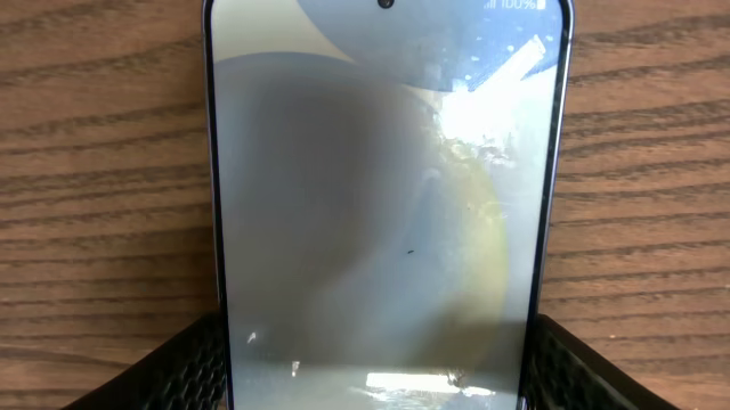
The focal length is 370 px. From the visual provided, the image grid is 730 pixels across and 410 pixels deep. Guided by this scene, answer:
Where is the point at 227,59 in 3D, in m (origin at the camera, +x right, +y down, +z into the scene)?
(-0.027, -0.029, 0.073)

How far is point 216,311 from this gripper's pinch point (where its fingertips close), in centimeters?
3.9

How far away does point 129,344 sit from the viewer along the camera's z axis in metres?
0.100

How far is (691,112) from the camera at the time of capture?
0.089m

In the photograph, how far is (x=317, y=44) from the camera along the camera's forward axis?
72 mm

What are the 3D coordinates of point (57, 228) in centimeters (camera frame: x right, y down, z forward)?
(-7.8, 0.6, 9.3)

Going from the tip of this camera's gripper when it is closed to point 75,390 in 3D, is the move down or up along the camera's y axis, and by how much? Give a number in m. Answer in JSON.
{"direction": "down", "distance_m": 0.018}

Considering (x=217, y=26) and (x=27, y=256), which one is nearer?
(x=217, y=26)

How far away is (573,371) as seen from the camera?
0.066 metres

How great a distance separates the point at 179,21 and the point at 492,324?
0.323ft

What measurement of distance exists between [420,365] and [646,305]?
6.6 cm

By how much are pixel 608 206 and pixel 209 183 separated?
0.100 meters

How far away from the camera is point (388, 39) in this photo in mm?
71

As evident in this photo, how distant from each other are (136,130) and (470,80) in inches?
3.05

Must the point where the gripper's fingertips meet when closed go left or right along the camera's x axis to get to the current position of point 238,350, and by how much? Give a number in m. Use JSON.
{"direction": "left", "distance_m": 0.029}

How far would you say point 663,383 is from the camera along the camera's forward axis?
0.343ft

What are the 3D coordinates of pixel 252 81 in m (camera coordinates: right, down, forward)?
(-0.022, -0.025, 0.073)

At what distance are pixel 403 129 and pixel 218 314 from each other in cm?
6.3

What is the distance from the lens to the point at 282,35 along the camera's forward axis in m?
0.072

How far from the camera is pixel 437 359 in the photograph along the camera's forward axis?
8.5 cm

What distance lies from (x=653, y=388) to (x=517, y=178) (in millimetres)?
82

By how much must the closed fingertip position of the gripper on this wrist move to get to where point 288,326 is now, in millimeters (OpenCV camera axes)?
(-17, -6, -11)

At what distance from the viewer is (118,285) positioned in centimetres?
9.6

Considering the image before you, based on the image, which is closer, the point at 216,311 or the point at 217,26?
the point at 217,26
